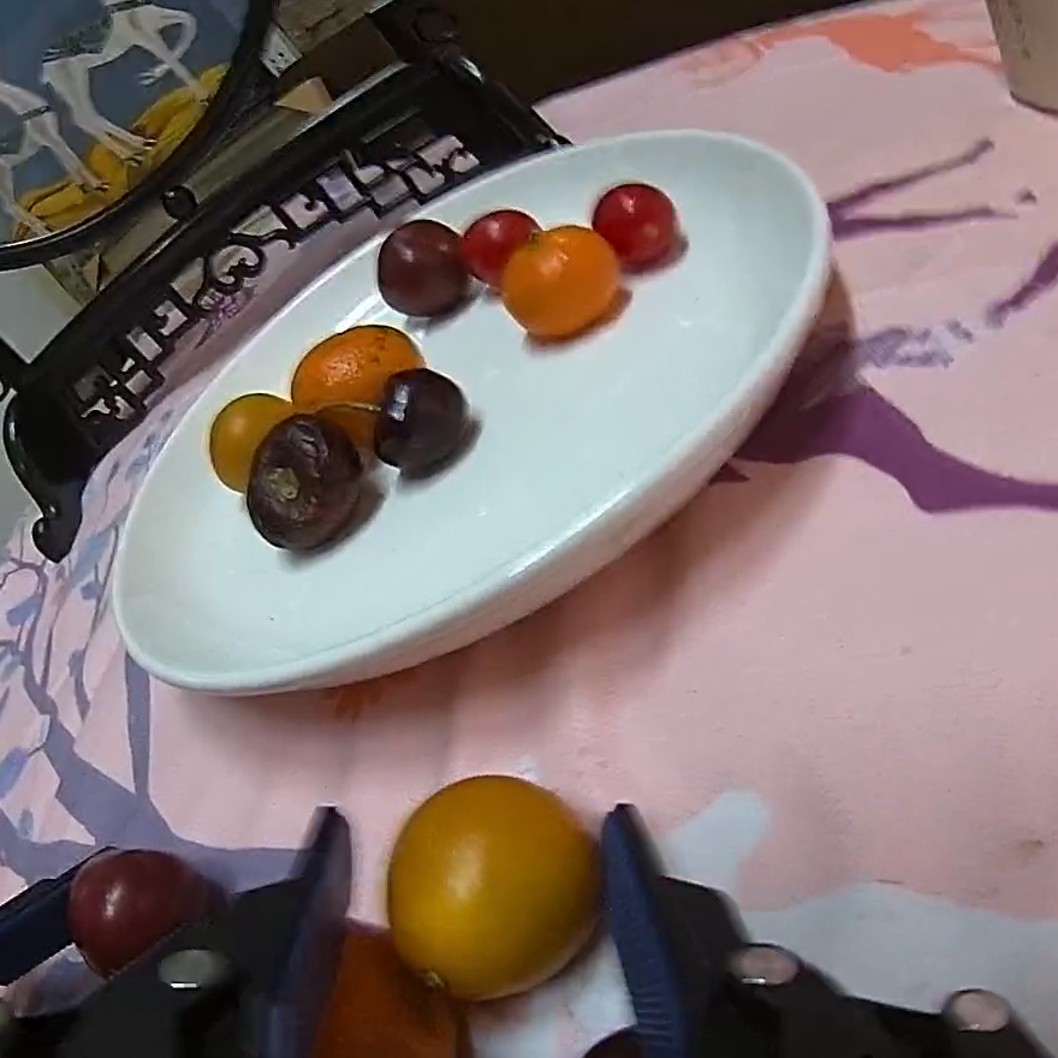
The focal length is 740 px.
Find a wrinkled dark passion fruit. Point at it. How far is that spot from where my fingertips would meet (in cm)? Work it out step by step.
Where the fingertips would meet: pixel (486, 843), depth ≈ 12.9 cm
Wrinkled dark passion fruit: pixel (305, 476), depth ≈ 20.5 cm
Ahead = object depth − fingertip depth = 20.5 − 12.9 = 7.6 cm
Right of the fingertips ≈ -5.1 cm
Down from the fingertips ≈ -8.3 cm
Distance = √(ahead² + right² + down²) = √(7.6² + (-5.1)² + (-8.3)²) = 12.4 cm
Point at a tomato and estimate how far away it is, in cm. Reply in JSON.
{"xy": [632, 217], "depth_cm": 20.2}
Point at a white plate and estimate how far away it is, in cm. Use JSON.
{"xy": [606, 428], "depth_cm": 18.4}
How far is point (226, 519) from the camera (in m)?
0.264
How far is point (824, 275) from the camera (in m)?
0.132
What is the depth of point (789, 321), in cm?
12.6
